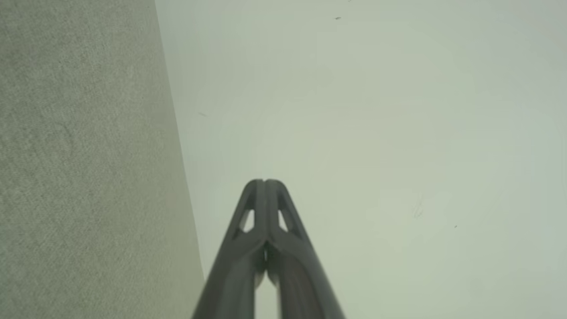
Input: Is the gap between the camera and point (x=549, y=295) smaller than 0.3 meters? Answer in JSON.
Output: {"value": false}
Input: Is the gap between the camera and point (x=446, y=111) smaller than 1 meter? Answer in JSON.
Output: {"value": true}
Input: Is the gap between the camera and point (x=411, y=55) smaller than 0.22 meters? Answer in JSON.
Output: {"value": false}
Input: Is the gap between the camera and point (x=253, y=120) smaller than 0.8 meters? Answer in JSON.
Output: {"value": true}
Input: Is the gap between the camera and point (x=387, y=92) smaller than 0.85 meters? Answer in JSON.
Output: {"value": true}
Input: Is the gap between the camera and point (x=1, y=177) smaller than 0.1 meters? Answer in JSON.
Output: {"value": false}
